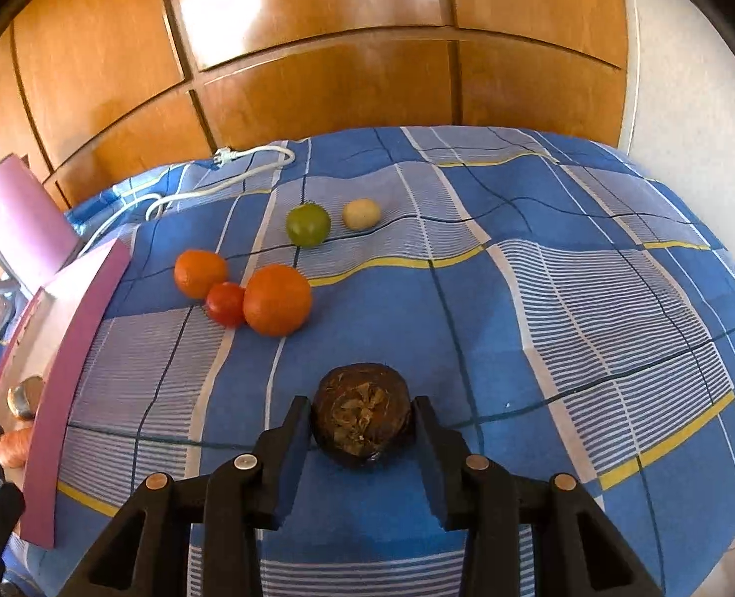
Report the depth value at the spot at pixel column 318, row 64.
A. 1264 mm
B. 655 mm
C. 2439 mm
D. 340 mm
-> D. 340 mm
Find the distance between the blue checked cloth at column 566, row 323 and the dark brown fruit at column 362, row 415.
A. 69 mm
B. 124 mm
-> B. 124 mm
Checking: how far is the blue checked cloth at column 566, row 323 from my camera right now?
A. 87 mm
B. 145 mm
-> B. 145 mm
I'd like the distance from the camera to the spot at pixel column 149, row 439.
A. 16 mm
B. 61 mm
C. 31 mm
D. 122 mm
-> D. 122 mm
